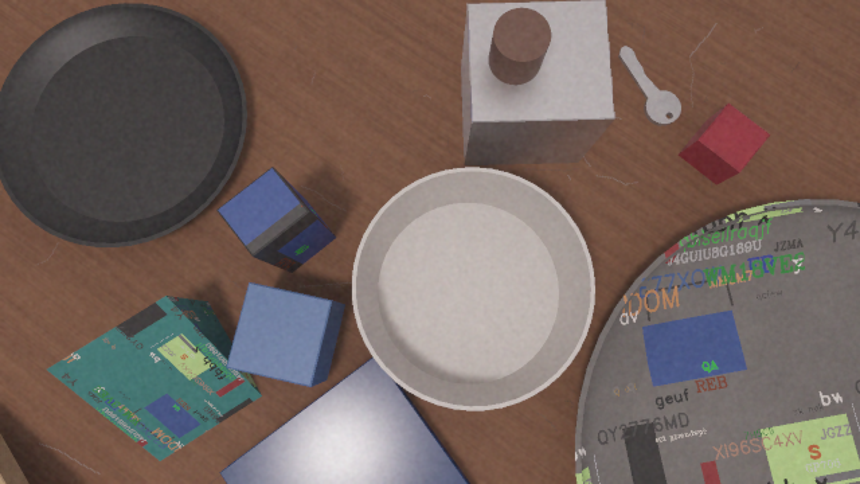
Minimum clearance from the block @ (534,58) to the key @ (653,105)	1.1 inches
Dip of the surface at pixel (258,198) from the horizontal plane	0°
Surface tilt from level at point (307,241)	90°
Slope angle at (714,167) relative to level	90°
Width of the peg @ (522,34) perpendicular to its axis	1.0 inches
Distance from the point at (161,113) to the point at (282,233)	5.5 inches
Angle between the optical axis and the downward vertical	9°
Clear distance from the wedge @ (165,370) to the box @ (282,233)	1.8 inches
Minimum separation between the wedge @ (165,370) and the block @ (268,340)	0.2 inches
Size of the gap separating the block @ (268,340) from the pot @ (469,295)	0.4 inches
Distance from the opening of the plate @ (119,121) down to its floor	0.3 inches
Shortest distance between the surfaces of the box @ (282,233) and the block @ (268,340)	0.4 inches
